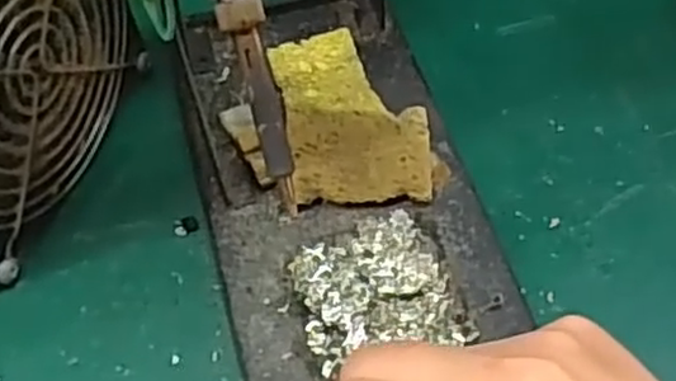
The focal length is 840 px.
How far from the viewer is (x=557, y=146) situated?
346 millimetres

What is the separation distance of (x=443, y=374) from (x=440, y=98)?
191 millimetres

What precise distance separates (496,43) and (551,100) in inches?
1.54

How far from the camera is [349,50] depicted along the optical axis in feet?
1.166

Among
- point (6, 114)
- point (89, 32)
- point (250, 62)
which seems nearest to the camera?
point (250, 62)

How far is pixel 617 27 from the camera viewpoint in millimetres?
371

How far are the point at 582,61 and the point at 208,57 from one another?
16.4 cm

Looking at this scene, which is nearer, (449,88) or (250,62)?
(250,62)

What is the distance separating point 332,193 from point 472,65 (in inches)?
3.89

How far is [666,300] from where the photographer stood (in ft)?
1.003

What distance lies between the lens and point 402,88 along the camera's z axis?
351 mm

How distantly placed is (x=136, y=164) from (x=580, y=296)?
182 mm

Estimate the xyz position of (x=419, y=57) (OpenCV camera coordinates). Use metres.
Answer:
(0.037, -0.059, 0.371)

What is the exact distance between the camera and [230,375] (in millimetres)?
304

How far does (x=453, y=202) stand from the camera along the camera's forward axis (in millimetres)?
321

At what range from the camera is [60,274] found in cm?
32.8

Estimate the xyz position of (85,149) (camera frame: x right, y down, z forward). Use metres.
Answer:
(-0.099, -0.017, 0.349)

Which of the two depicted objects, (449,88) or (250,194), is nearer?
(250,194)

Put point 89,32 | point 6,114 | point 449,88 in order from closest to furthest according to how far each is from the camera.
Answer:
point 6,114 < point 89,32 < point 449,88

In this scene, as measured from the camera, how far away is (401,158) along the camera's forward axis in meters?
0.321

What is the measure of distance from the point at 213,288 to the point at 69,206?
0.234ft

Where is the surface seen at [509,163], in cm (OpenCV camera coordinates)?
(7.1, -1.1, 34.3)

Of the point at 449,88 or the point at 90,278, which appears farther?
the point at 449,88
